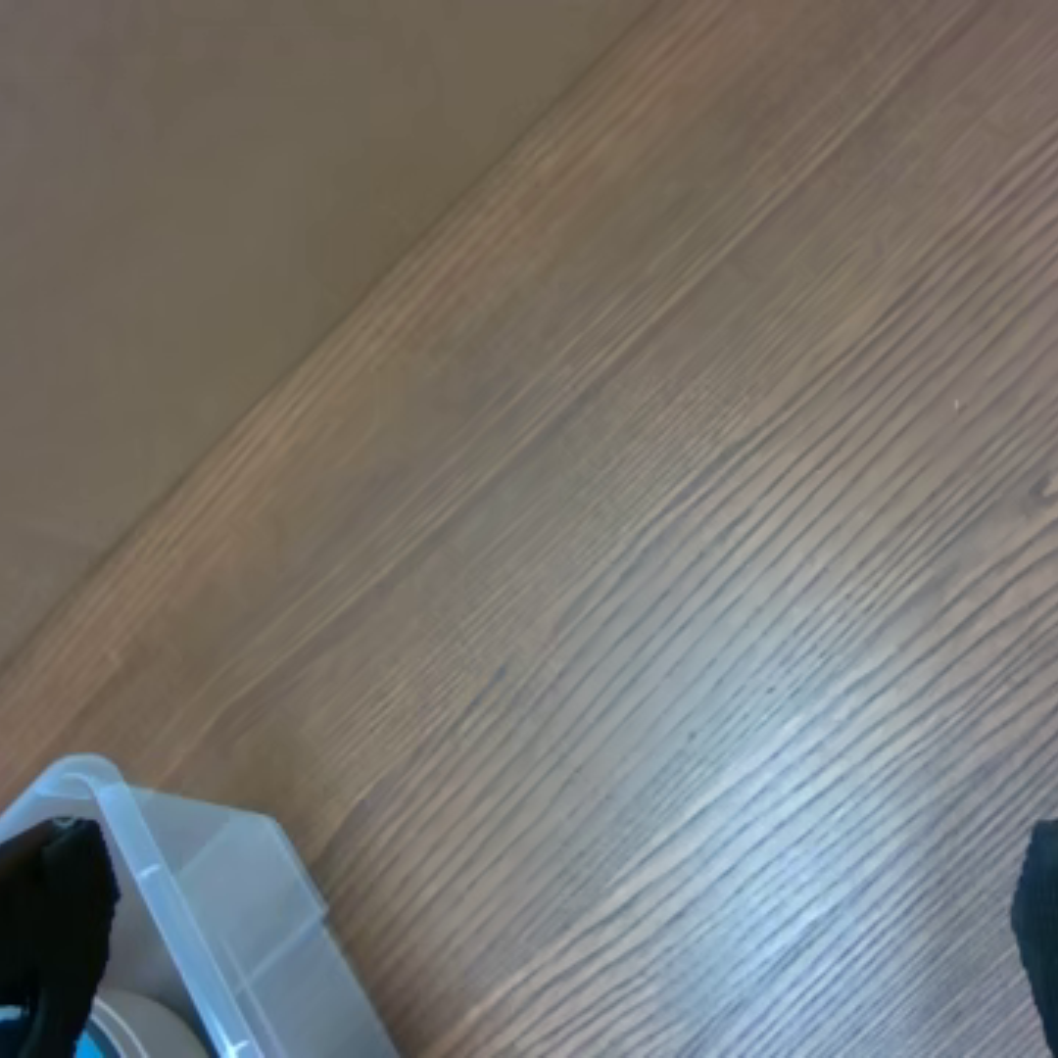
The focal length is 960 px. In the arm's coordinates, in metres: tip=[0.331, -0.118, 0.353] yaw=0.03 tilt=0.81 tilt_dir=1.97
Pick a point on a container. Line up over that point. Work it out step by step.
Container: pixel (221, 944)
Going straight down, the gripper lands at: (840, 843)
Error right in the picture ~ -0.237 m
Error up in the picture ~ -0.042 m
Picture right, in the arm's axes = (cos(yaw), sin(yaw)) = (cos(0.03), sin(0.03)) = (1.000, 0.030)
Picture up, in the arm's axes = (-sin(yaw), cos(yaw)) = (-0.030, 1.000)
Move = error right * picture right + error up * picture up = -0.237 * (1.000, 0.030) + (-0.042) * (-0.030, 1.000) = (-0.236, -0.049) m
New position = tip + move = (0.331, -0.118) + (-0.236, -0.049) = (0.095, -0.167) m
Length of the move = sqrt((-0.236)**2 + (-0.049)**2) = 0.241 m
Lined up to begin with (within 0.02 m)? 0.241 >= 0.02, so no
